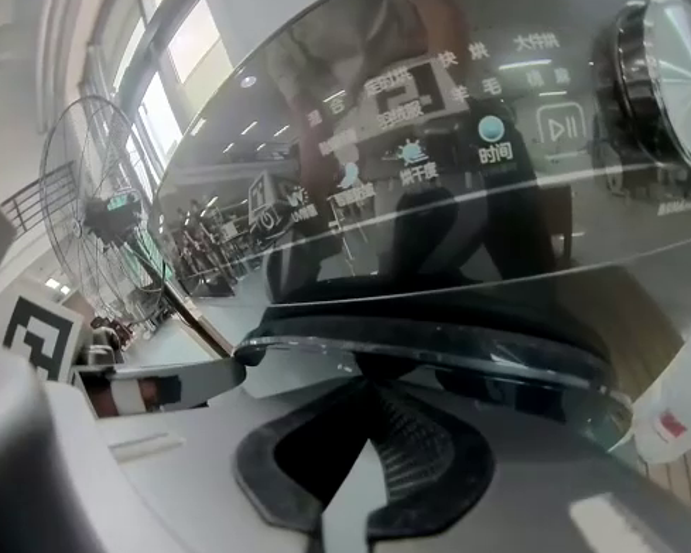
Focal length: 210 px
What is the direct line distance between the point at x=236, y=95 and the point at x=382, y=125? (Unit: cm) Just the number. -> 7.2
Which would the camera see as farther away: the point at x=341, y=149 or the point at x=201, y=367? -> point at x=201, y=367
Verify: the point at x=240, y=170 has smaller depth from the camera than the point at x=382, y=125. Write 1 for yes and 0 for no. -> 0
Distance between the point at x=201, y=367 and the point at x=240, y=170 please
(Unit: cm) Just the number. -> 12.4
How far back from the lens is the point at x=290, y=255? (Unit: cm) Just the number. -> 12.5
How far off is the point at x=346, y=294 from the point at x=290, y=255? (Unit: cm) Just the number. -> 4.1
